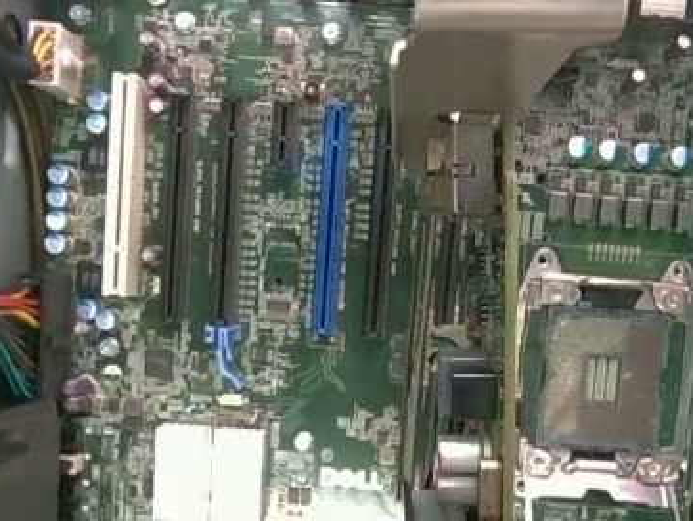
**Question:** camera to the green motherboard at (274,451) distance pls
Measure in mm. Answer in a sentence.
**Answer:** In camera coordinates, the green motherboard at (274,451) has a depth of 310 mm.

**Question:** The spot at pixel (255,135) is how far from the camera (mm)? Answer in a sentence.
**Answer:** In camera coordinates, the spot at pixel (255,135) has a depth of 314 mm.

**Question:** Range to the spot at pixel (190,46) (mm)? Answer in a sentence.
**Answer:** The distance from the camera to the spot at pixel (190,46) is 316 mm.

**Question:** Tell me how far it is between the spot at pixel (60,64) and the CPU socket at (609,378). Measure in mm. Answer in a sentence.
**Answer:** The vector from the spot at pixel (60,64) to the CPU socket at (609,378) has a length of 246 mm.

**Question:** Please report the distance between the lens and the CPU socket at (609,378). Measure in mm. Answer in a sentence.
**Answer:** The CPU socket at (609,378) appears at a camera distance of 300 mm.

